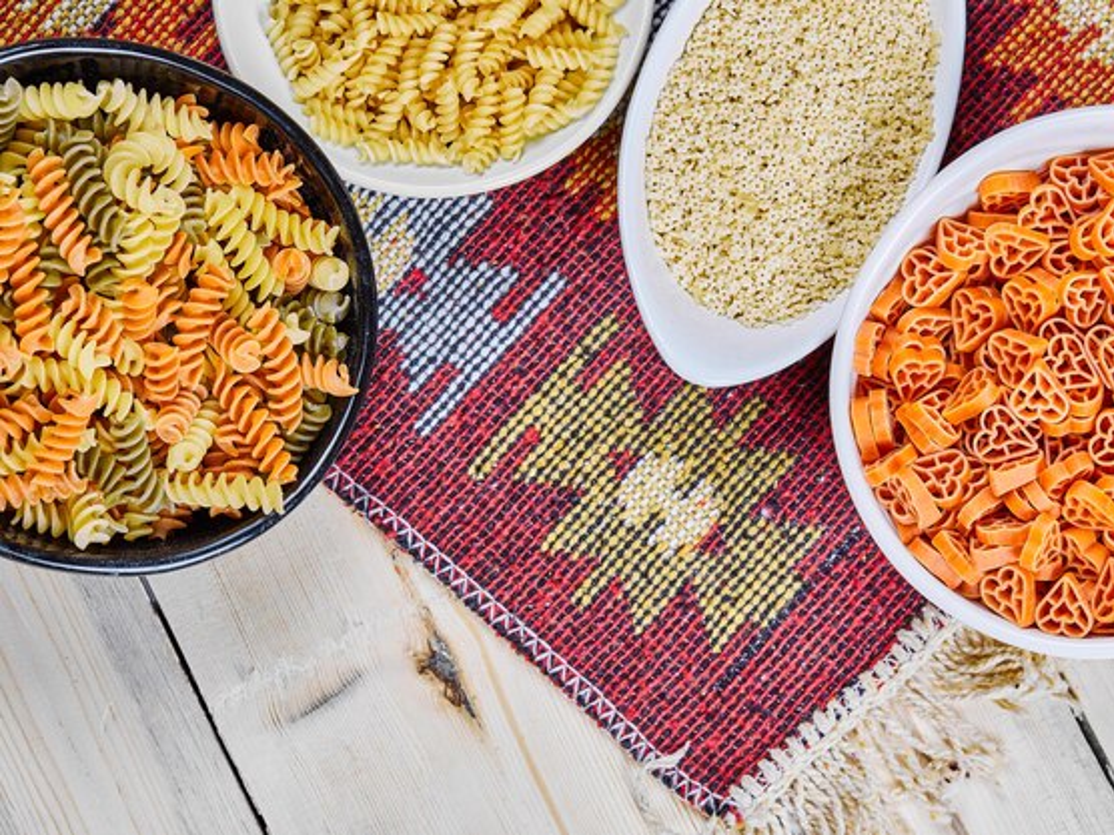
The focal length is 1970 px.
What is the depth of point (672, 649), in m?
0.665
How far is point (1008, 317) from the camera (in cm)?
59.9
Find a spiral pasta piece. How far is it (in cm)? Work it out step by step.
Pixel: (279, 367)
Edges: (265, 307), (293, 429)
Size in pixels = √((293 − 265)² + (429 − 307)²) = 125 px
Physical size ≈ 3.7 cm
Distance from the camera = focal length × physical size ÷ size in pixels = 1970 × 3.7 ÷ 125 = 58.3 cm
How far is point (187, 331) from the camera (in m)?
0.581
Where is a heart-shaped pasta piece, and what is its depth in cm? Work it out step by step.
Pixel: (1002, 437)
Edges: (964, 439), (1038, 435)
Size in pixels = √((1038 − 964)² + (439 − 435)²) = 74 px
Physical size ≈ 2.2 cm
Distance from the camera = focal length × physical size ÷ size in pixels = 1970 × 2.2 ÷ 74 = 58.6 cm
